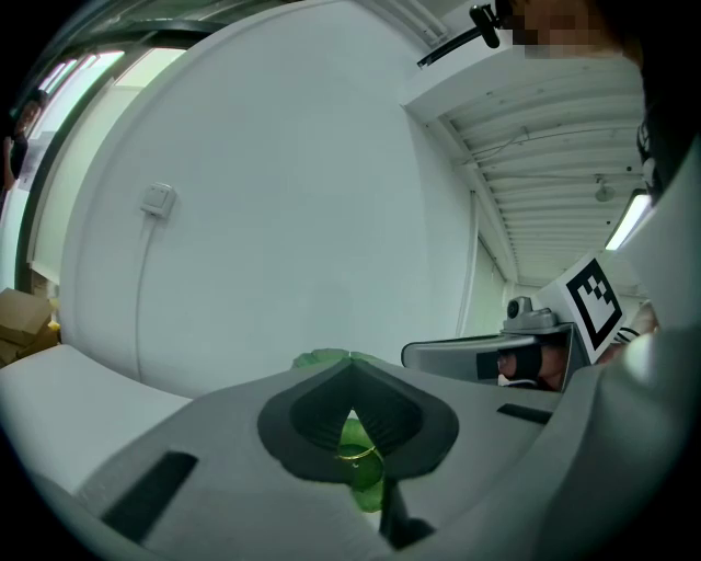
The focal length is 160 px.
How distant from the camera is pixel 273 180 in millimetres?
478

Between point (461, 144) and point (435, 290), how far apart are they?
133.5 cm

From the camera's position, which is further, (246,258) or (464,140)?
(464,140)

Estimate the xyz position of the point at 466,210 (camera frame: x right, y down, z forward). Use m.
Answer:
(1.113, -0.647, 1.333)

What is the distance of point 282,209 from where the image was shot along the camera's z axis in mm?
504

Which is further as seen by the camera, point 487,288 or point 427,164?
point 487,288

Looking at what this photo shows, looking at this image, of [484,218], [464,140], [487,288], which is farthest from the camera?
[487,288]

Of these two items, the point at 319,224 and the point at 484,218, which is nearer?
the point at 319,224

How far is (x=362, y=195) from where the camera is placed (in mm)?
670

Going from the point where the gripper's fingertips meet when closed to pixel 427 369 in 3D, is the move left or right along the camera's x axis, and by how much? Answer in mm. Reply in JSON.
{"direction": "right", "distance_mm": 53}

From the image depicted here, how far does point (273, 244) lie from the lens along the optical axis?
1.640 feet

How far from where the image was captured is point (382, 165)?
2.378 ft

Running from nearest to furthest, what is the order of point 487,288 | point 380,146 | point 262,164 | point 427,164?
point 262,164, point 380,146, point 427,164, point 487,288

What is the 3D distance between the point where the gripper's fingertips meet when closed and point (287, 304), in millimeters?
481

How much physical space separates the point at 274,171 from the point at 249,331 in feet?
1.768

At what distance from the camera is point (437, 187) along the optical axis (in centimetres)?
101.4

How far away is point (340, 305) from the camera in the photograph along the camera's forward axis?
64.6 cm

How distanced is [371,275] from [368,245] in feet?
0.428

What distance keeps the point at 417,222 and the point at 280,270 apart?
778mm

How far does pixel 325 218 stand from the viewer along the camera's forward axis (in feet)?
1.938

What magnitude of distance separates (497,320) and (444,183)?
3.954 m

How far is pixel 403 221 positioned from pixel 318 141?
1.811 ft

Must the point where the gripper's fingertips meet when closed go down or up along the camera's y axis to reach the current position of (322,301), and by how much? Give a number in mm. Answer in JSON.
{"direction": "down", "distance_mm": 35}

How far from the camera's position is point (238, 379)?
44.5 centimetres

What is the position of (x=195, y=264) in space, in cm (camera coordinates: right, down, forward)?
(-45.0, -4.0, 37.8)

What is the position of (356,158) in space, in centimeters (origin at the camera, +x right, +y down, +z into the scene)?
(2.9, -53.4, 64.2)

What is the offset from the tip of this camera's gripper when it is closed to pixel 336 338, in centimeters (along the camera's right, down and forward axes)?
(-6.2, 19.0, 53.6)
